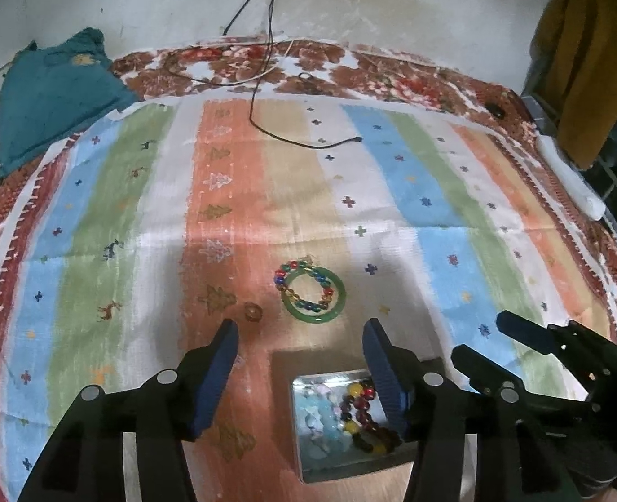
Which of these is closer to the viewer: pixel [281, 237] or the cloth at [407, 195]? pixel [281, 237]
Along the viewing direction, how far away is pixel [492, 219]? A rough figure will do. 0.45 m
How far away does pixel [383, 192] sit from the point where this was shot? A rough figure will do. 0.43 m
